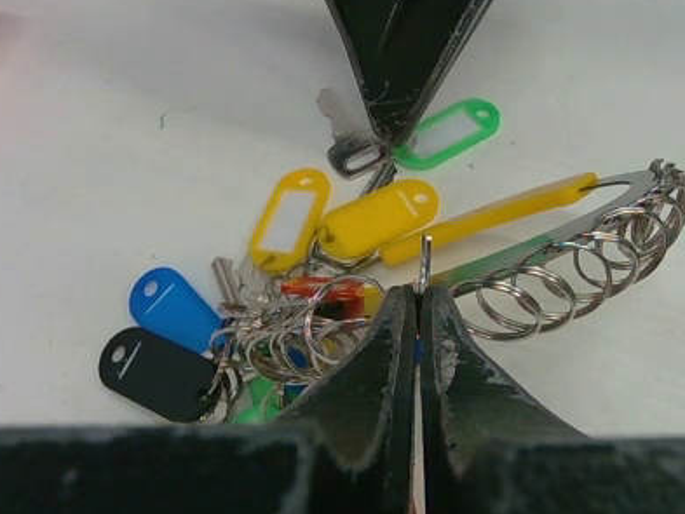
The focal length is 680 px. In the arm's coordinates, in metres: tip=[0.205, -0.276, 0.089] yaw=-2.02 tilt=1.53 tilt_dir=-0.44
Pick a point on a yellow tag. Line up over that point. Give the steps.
Yellow tag: pixel (359, 227)
Spot straight below the gripper: (445, 426)
Offset right in the picture: about -0.029 m
Offset up in the picture: about 0.072 m
Picture right, in the arm's axes = (cos(yaw), sin(yaw)) = (cos(-2.02), sin(-2.02)) = (-0.434, -0.901)
Picture up, in the arm's axes = (-sin(yaw), cos(yaw)) = (0.901, -0.434)
Move = offset right * picture right + offset up * picture up = -0.029 * (-0.434, -0.901) + 0.072 * (0.901, -0.434) = (0.077, -0.005) m
Target = tip + move = (0.205, -0.276) + (0.077, -0.005) = (0.282, -0.281) m
Length of the move = sqrt(0.077^2 + (-0.005)^2) = 0.077 m
Lined up before moving (within 0.02 m)? 0.077 >= 0.02, so no
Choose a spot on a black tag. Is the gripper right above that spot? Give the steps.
Black tag: pixel (166, 378)
Spot straight below the gripper: (445, 426)
Offset right in the picture: about -0.088 m
Offset up in the picture: about 0.015 m
Picture right, in the arm's axes = (cos(yaw), sin(yaw)) = (cos(-2.02), sin(-2.02)) = (-0.434, -0.901)
Picture up, in the arm's axes = (-sin(yaw), cos(yaw)) = (0.901, -0.434)
Move = offset right * picture right + offset up * picture up = -0.088 * (-0.434, -0.901) + 0.015 * (0.901, -0.434) = (0.052, 0.073) m
Target = tip + move = (0.205, -0.276) + (0.052, 0.073) = (0.257, -0.203) m
Length of the move = sqrt(0.052^2 + 0.073^2) = 0.090 m
Lined up (within 0.02 m)? 0.090 >= 0.02, so no
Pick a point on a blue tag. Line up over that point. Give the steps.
Blue tag: pixel (166, 305)
Spot straight below the gripper: (445, 426)
Offset right in the picture: about -0.095 m
Offset up in the picture: about 0.043 m
Picture right, in the arm's axes = (cos(yaw), sin(yaw)) = (cos(-2.02), sin(-2.02)) = (-0.434, -0.901)
Picture up, in the arm's axes = (-sin(yaw), cos(yaw)) = (0.901, -0.434)
Move = offset right * picture right + offset up * picture up = -0.095 * (-0.434, -0.901) + 0.043 * (0.901, -0.434) = (0.080, 0.067) m
Target = tip + move = (0.205, -0.276) + (0.080, 0.067) = (0.285, -0.209) m
Length of the move = sqrt(0.080^2 + 0.067^2) = 0.104 m
Lined up before moving (within 0.02 m)? 0.104 >= 0.02, so no
